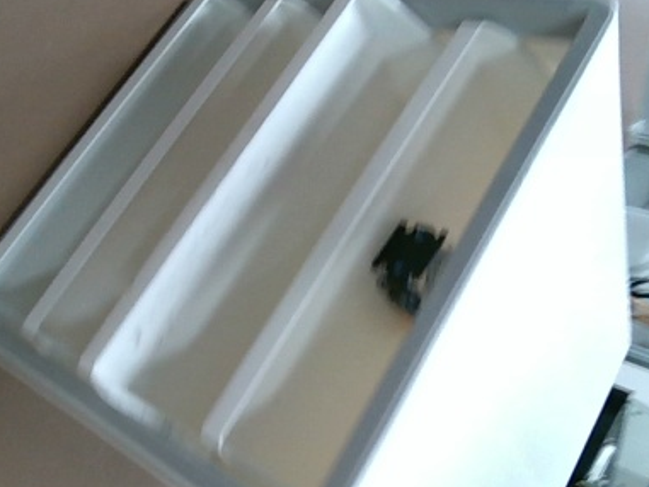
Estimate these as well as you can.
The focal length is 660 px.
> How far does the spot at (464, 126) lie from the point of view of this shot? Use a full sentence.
Looking through the camera, the spot at (464, 126) is about 34.6 cm away.
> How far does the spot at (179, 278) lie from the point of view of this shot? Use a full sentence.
Looking through the camera, the spot at (179, 278) is about 32.6 cm away.
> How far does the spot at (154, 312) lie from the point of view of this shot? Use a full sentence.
Looking through the camera, the spot at (154, 312) is about 31.9 cm away.
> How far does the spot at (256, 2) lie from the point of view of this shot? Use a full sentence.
Looking through the camera, the spot at (256, 2) is about 44.5 cm away.
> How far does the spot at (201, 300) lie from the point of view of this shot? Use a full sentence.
Looking through the camera, the spot at (201, 300) is about 33.4 cm away.
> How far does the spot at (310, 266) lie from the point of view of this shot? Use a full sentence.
Looking through the camera, the spot at (310, 266) is about 29.7 cm away.
